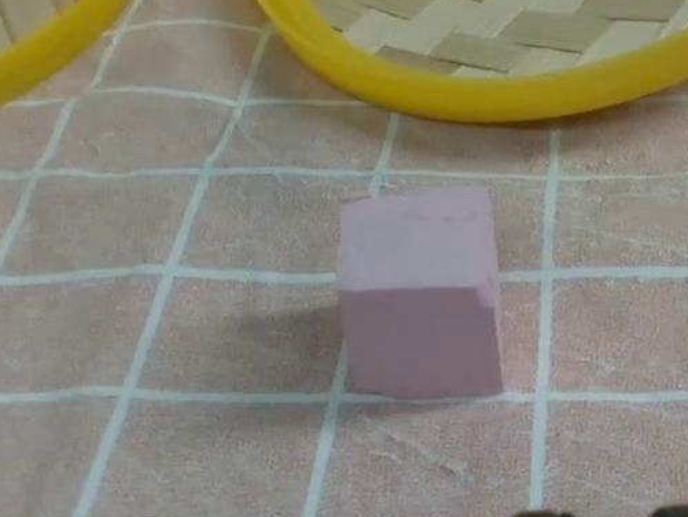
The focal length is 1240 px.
Measured from the camera, pixel (169, 246) is 34.7 cm away.
Looking through the camera, pixel (117, 202) is about 36.6 cm away.
Along the camera's viewing axis, pixel (276, 186) is 36.1 cm out.
Pixel (172, 277) appears at a camera distance of 33.8 cm.
From where the picture was taken, pixel (14, 96) is about 41.4 cm away.
